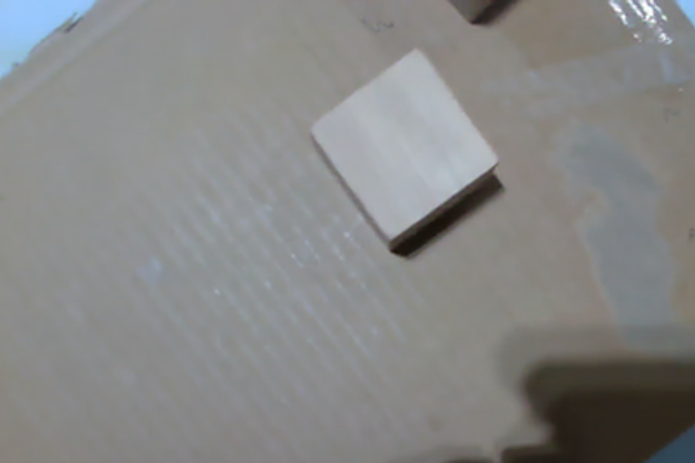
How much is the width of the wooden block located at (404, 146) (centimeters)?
4.9 centimetres.
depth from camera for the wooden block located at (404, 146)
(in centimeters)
27.5 centimetres.
